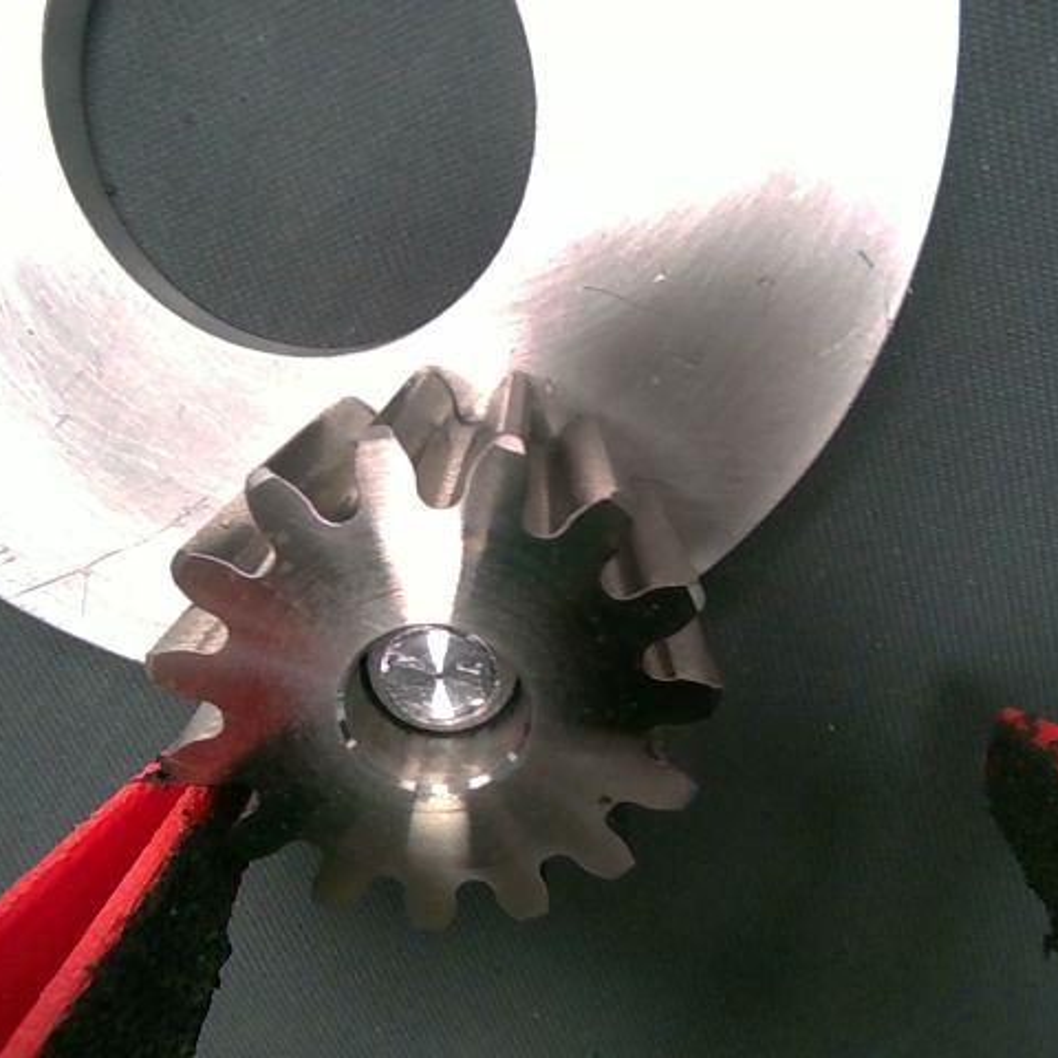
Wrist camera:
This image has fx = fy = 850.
How far is the smaller gear at (439, 644) from me, looking through this camera (m)? Leave out the unit.
Answer: 0.076
To grasp the smaller gear at (439, 644), what opening width is needed (m)? Leave out the unit.
Answer: 0.044
What is the depth value of the round silver plate at (697, 274) (m)? Leave out the unit.
Answer: 0.093
